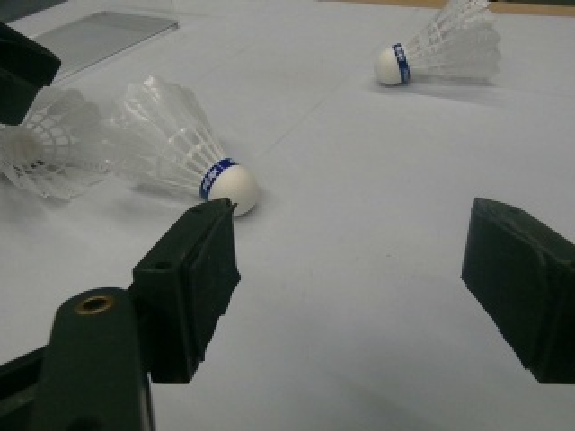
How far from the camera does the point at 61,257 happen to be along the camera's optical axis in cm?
20.3

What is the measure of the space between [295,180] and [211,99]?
12.7cm

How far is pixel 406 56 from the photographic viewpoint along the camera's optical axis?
266 mm

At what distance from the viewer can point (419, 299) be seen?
154 mm

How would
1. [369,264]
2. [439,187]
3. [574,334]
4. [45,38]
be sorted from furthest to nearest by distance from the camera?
[45,38], [439,187], [369,264], [574,334]

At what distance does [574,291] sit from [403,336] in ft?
0.284

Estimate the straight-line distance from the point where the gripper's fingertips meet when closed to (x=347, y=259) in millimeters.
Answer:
65

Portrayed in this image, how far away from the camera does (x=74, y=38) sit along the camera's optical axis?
0.456 m

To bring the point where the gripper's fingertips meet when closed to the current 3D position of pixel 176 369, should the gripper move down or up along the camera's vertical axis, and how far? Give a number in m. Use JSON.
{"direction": "down", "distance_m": 0.022}

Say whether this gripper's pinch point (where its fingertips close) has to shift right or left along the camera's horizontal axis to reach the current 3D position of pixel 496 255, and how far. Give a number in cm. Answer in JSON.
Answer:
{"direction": "right", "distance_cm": 2.8}

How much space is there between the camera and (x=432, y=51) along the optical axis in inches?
10.17

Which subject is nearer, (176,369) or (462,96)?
(176,369)

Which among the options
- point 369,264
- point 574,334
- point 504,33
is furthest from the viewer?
point 504,33

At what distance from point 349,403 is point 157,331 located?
85 millimetres

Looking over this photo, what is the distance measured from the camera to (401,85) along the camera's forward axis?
284 millimetres

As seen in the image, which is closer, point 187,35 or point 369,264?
point 369,264

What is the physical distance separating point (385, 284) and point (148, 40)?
388 mm

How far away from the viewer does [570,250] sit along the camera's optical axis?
69 millimetres

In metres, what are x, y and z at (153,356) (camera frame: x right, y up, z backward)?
(-0.024, -0.026, -0.073)

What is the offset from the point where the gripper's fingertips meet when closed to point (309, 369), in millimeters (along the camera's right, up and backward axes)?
(-10, -49, -30)

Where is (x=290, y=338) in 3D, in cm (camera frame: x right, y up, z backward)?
(0.1, -4.7, -15.1)

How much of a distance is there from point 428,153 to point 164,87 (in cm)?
14.9

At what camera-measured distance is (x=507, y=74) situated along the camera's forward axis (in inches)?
10.87

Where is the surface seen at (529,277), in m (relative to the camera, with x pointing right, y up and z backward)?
(0.047, -0.012, -0.072)

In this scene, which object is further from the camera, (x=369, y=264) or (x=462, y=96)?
(x=462, y=96)

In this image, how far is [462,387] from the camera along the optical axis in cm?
12.7

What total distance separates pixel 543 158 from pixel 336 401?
173 mm
